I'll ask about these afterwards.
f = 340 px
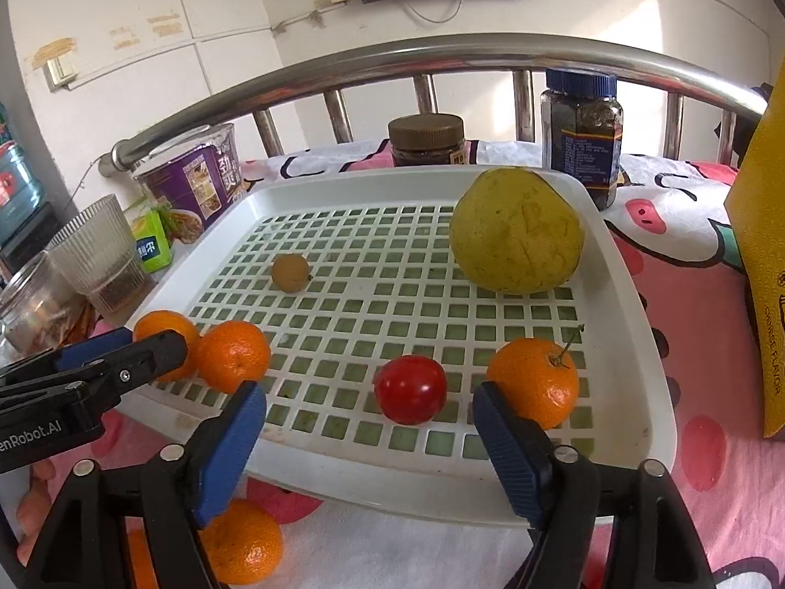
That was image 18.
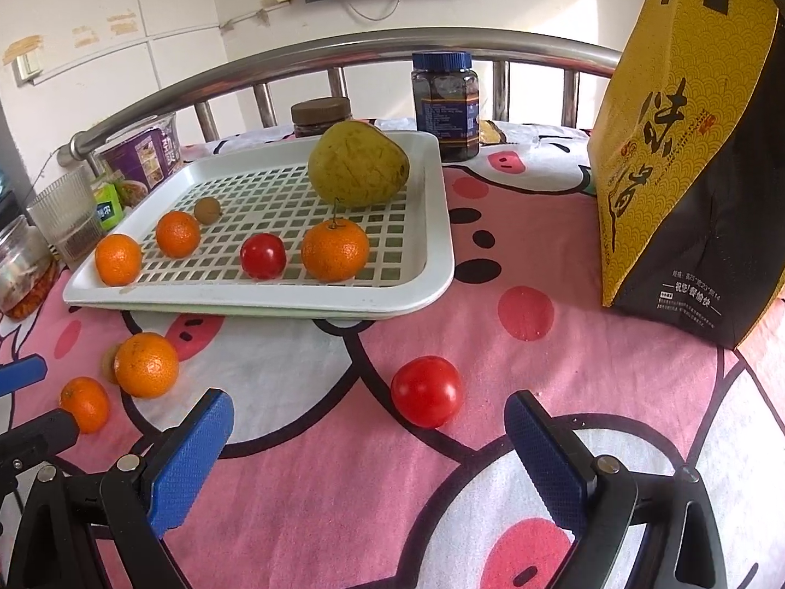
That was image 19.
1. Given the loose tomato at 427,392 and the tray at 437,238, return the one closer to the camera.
loose tomato
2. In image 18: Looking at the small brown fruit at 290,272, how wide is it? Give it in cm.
3
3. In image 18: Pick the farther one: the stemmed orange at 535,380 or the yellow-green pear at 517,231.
yellow-green pear
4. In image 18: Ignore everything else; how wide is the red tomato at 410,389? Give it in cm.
3
